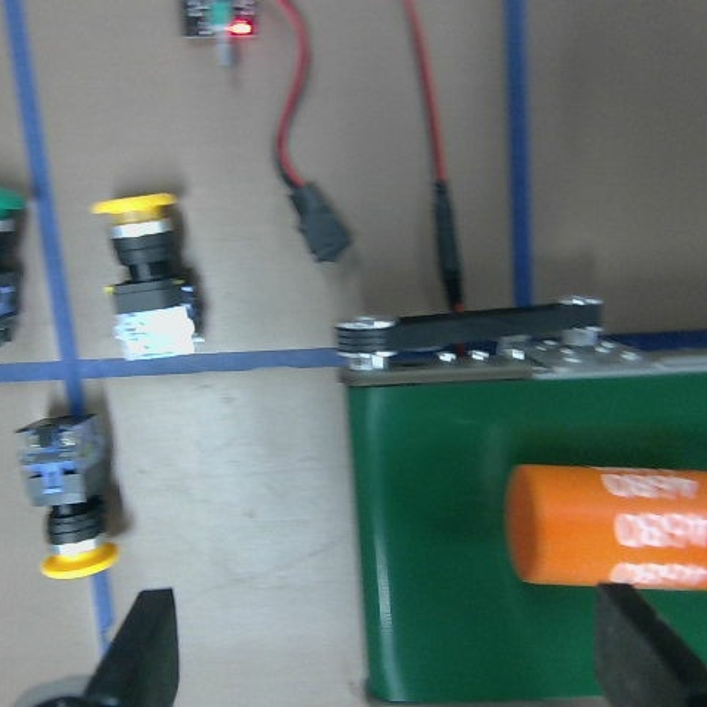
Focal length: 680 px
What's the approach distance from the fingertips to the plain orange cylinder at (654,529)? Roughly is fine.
0.08 meters
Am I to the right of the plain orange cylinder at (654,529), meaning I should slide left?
no
